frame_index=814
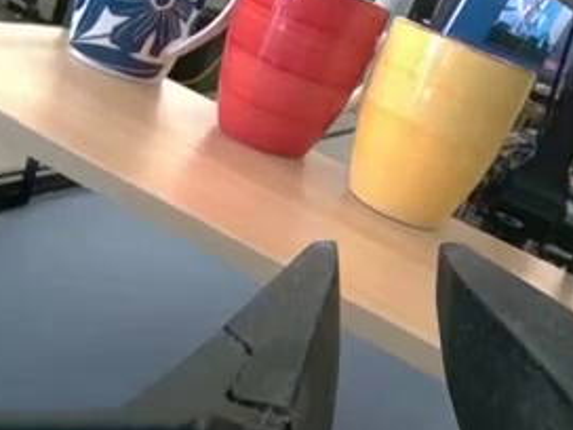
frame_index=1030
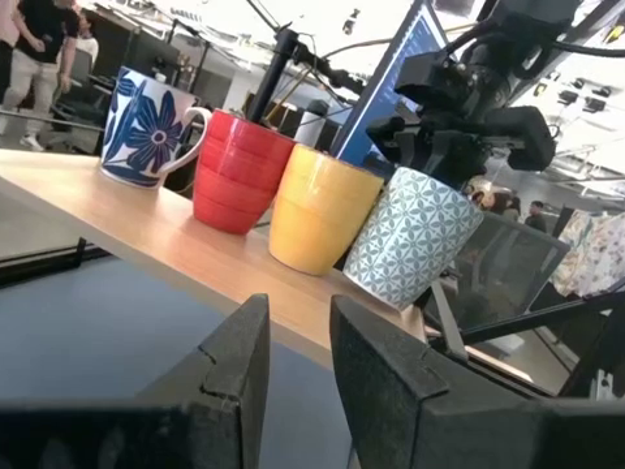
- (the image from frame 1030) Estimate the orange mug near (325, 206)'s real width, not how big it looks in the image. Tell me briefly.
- Just about 78 millimetres.
